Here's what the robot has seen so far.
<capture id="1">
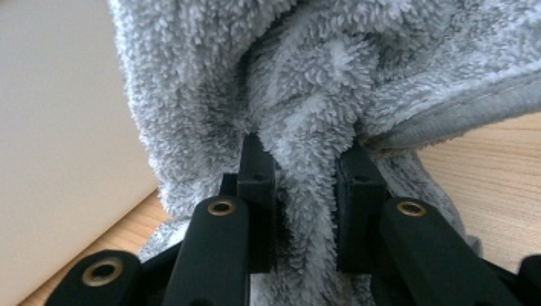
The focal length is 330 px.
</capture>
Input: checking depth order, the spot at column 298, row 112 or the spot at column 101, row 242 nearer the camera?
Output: The spot at column 298, row 112, I think.
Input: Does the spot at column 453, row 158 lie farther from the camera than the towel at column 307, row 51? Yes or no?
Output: Yes.
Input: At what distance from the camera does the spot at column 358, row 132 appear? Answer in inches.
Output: Depth: 3.5 in.
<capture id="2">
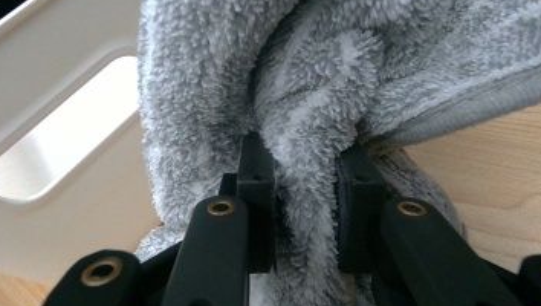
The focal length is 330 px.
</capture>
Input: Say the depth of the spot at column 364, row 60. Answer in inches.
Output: That's 3.1 in.
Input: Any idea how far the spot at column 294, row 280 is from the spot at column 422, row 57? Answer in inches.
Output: Straight line: 2.5 in.
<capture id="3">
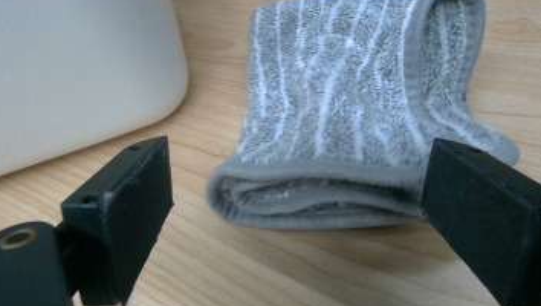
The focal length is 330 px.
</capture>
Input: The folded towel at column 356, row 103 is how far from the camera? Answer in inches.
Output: Somewhere near 5.9 in.
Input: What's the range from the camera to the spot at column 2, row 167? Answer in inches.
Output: Around 7.8 in.
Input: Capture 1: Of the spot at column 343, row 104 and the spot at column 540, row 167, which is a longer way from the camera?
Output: I'd go with the spot at column 540, row 167.
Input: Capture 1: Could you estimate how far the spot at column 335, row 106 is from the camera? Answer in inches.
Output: Estimated at 3.2 in.
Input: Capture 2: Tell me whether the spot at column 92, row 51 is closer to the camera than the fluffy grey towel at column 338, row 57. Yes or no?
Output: No.
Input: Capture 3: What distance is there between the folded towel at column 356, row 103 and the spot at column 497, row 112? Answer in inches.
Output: Best guess: 3.9 in.
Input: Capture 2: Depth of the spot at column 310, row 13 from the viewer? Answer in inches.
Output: It's about 3.1 in away.
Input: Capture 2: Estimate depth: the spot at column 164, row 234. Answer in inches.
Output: Maybe 3.8 in.
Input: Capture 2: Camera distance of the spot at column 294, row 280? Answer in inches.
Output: Roughly 3.2 in.
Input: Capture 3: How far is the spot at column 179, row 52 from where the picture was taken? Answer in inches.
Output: Maybe 8.0 in.
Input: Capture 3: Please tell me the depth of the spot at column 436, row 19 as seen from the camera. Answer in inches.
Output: 6.4 in from the camera.
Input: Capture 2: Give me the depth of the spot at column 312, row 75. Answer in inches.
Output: 3.2 in, roughly.
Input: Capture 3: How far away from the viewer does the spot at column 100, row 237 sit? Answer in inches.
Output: I'd estimate 2.6 in.
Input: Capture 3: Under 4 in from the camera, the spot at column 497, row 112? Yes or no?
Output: No.
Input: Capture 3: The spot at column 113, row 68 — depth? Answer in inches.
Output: The camera is 6.9 in from the spot at column 113, row 68.
